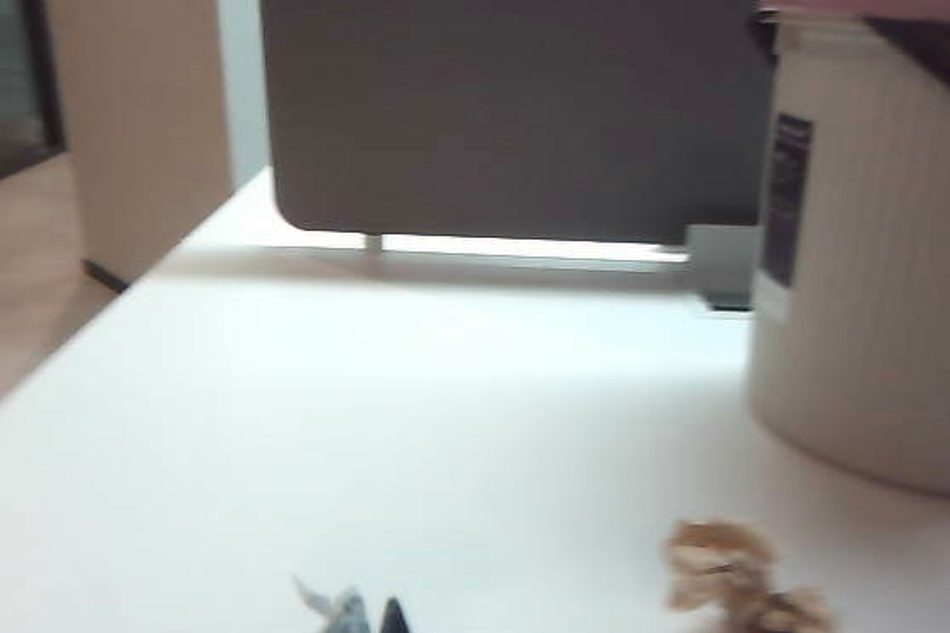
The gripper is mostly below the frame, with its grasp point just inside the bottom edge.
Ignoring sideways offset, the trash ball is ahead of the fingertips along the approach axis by one hundred fifty-six millimetres.
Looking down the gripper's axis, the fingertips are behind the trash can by three hundred ten millimetres.
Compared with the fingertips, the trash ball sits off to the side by one hundred thirty-one millimetres to the right.
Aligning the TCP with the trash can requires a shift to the right.
